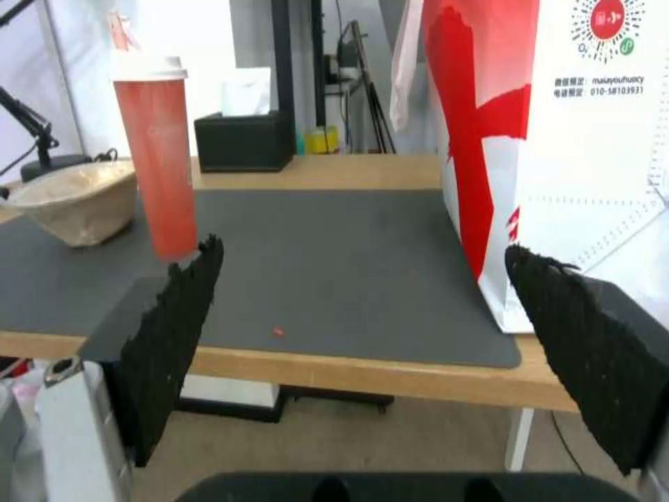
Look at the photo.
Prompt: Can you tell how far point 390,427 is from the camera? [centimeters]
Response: approx. 128.2cm

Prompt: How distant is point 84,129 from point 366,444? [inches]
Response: approx. 47.8in

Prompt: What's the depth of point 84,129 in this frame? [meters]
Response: approx. 1.028m

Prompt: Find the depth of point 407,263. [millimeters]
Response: approx. 425mm

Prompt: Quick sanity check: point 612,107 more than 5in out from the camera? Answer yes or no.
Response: yes

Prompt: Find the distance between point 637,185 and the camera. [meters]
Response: approx. 0.256m

